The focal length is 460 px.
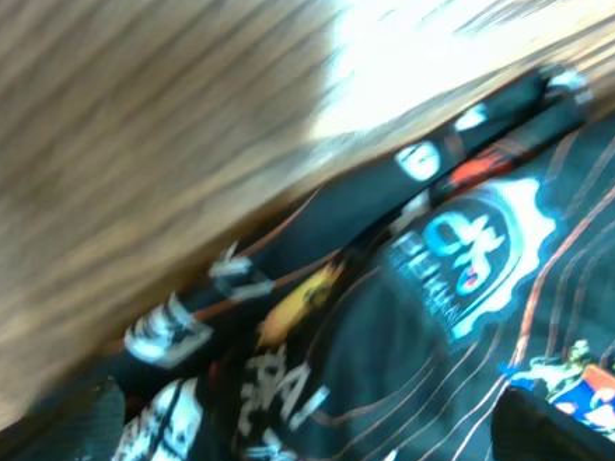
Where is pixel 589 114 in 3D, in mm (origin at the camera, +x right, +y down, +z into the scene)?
(81, -34, 131)

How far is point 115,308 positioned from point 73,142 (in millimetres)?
53

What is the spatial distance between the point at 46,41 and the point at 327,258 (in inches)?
3.51

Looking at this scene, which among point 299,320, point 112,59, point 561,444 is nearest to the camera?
point 561,444

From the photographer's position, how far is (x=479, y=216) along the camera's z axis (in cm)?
11.4

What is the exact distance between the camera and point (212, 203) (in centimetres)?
13.1

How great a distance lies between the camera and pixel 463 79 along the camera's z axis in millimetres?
123

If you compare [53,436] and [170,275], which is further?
[170,275]

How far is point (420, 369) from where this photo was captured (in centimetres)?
12.4

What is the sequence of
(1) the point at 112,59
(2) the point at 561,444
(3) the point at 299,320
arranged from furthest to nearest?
(3) the point at 299,320 > (1) the point at 112,59 > (2) the point at 561,444

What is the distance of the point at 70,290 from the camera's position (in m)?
0.139

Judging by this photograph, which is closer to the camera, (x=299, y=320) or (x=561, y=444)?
(x=561, y=444)

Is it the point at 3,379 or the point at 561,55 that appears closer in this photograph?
the point at 561,55

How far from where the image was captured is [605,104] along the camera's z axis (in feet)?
0.427

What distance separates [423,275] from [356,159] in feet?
0.123

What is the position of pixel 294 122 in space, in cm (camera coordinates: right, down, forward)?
(-0.3, -2.9, 12.3)

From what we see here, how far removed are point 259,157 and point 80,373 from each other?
9.6 centimetres

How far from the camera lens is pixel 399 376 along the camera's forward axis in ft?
0.400

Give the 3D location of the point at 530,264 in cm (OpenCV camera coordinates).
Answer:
(6.0, 0.9, 12.1)

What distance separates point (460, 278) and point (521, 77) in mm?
57

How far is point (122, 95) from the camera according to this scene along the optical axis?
0.116 m

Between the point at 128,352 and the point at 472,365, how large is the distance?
0.339 ft

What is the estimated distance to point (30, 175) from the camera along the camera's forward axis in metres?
0.122
